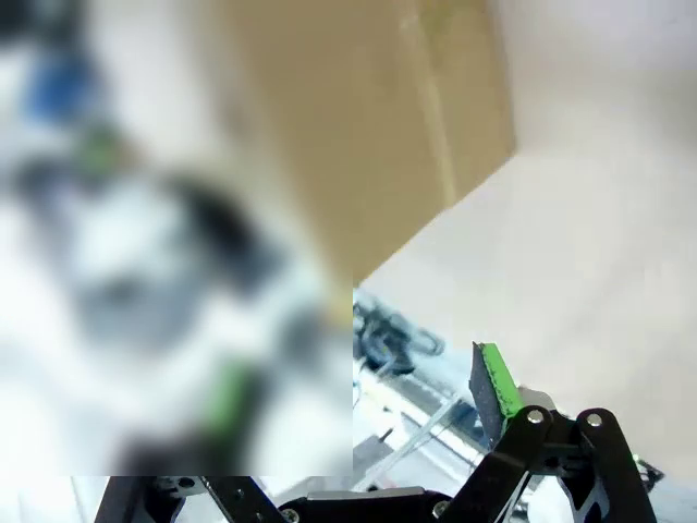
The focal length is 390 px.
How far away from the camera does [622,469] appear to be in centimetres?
7.0

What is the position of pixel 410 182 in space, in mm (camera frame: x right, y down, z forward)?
(41, -57, 256)

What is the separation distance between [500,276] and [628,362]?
18.6cm

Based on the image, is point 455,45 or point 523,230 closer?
point 455,45

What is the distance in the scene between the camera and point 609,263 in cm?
31.0

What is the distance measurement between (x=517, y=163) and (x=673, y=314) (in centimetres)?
20.7

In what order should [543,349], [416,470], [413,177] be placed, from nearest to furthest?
[413,177] → [543,349] → [416,470]

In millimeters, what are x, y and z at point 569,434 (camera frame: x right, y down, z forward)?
(60, 45, 90)

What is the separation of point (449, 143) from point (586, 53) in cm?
12.8

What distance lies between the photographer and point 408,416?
119.7 cm

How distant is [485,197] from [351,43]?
24.8 cm

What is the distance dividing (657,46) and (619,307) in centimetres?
25.0

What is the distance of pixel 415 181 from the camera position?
25.8 centimetres

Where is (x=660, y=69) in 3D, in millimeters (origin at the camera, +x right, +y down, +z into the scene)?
(208, -133, 178)

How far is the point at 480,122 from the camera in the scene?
0.28 m

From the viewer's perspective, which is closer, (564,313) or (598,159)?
(598,159)

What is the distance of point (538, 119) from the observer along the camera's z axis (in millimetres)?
287

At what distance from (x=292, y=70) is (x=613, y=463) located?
0.20 meters

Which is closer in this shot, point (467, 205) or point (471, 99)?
point (471, 99)

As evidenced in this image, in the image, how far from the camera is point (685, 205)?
218 millimetres

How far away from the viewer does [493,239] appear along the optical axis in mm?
420

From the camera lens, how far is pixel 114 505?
0.08 meters

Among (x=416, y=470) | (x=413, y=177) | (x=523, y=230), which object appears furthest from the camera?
(x=416, y=470)
